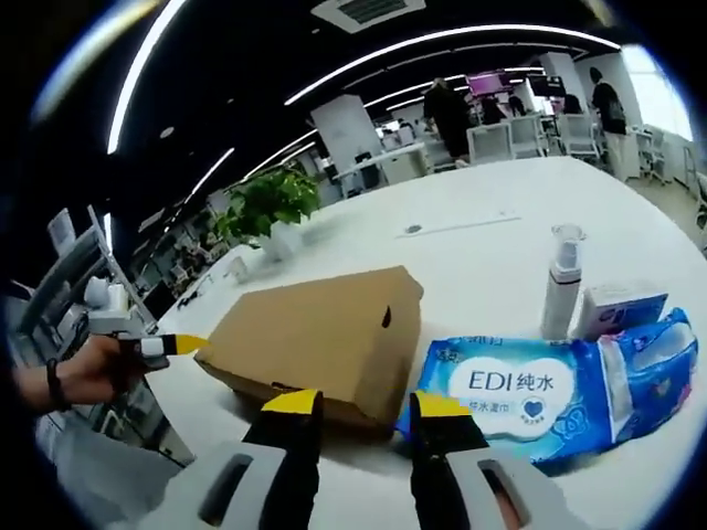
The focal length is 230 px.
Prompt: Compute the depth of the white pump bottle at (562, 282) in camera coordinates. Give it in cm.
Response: approximately 14.0 cm

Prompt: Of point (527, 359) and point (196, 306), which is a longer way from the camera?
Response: point (196, 306)

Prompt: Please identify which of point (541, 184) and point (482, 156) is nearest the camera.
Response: point (541, 184)

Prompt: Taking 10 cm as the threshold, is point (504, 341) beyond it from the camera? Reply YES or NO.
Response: YES

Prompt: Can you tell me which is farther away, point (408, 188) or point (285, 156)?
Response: point (285, 156)

